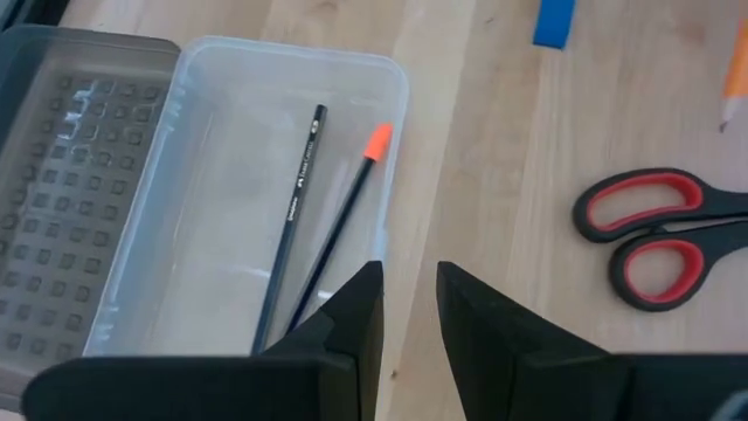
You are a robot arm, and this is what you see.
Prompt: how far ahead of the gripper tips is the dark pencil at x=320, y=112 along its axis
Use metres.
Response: Approximately 0.143m.

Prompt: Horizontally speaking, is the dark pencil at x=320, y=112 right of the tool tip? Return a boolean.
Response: False

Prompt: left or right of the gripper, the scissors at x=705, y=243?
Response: Right.

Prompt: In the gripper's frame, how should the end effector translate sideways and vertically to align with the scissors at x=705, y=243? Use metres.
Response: 0.161m right, 0.026m down.

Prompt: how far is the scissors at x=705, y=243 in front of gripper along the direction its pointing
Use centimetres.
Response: Approximately 8.2cm.

